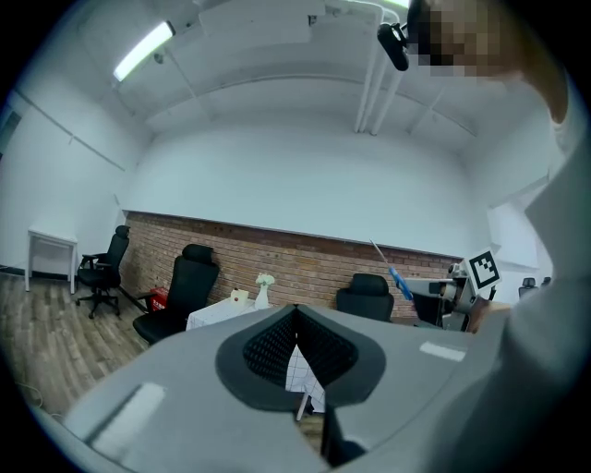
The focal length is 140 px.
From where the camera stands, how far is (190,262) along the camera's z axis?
1217 mm

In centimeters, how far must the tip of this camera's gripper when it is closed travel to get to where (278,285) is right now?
119.9

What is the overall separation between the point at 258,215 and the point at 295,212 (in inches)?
13.62

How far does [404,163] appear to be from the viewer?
125.8 centimetres

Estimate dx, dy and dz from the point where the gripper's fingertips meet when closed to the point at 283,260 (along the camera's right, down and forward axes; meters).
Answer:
(-0.105, 0.178, 1.165)

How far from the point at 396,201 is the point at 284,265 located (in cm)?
125.4

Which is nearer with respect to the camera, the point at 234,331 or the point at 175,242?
the point at 234,331

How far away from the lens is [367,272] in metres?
1.190

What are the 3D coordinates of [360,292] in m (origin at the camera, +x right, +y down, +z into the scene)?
(0.552, 0.478, 1.049)

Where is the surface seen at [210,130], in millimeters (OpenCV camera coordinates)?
(-1264, -1570, 1607)

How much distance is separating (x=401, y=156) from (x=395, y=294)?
1544 millimetres

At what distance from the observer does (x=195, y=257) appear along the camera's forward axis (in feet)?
4.007

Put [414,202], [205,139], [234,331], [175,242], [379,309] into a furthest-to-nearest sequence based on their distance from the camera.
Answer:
[205,139] > [175,242] > [414,202] > [379,309] > [234,331]

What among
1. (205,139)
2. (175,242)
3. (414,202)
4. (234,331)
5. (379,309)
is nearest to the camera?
(234,331)

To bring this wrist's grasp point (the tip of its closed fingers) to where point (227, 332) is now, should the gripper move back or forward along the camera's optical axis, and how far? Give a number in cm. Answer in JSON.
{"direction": "back", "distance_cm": 4.7}

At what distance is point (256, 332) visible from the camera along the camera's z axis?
6.5 centimetres

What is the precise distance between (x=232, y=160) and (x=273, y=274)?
4.428 feet

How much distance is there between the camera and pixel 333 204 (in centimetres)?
120.9

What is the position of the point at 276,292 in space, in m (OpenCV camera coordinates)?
(-0.163, 0.525, 1.214)

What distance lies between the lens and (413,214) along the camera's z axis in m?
1.130

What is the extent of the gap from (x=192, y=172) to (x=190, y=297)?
4.832 ft

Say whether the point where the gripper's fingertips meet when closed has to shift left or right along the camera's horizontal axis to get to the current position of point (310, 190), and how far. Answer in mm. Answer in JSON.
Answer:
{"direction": "right", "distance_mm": 144}

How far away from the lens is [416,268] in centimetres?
114.6

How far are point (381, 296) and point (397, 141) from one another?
183.4cm

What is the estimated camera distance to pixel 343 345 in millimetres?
57

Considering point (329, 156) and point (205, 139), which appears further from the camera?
point (205, 139)
